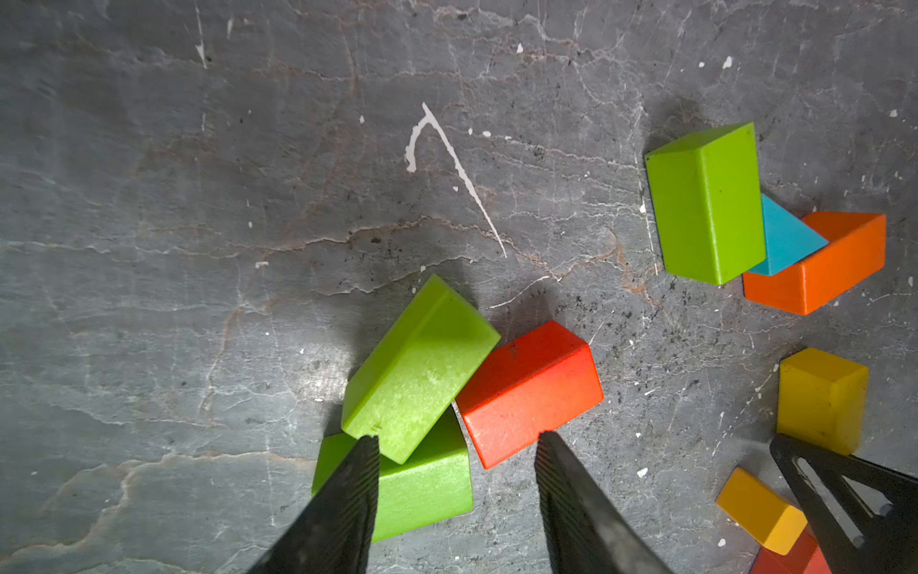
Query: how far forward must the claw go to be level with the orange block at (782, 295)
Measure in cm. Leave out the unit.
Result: 8.7
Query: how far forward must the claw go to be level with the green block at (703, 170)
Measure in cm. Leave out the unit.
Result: 7.4
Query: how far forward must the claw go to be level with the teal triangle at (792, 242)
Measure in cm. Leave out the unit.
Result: 8.0
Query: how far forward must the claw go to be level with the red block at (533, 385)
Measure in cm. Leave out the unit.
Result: 3.6
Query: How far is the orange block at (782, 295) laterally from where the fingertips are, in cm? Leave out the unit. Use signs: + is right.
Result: 17.3
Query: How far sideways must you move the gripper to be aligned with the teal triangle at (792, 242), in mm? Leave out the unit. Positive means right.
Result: 158
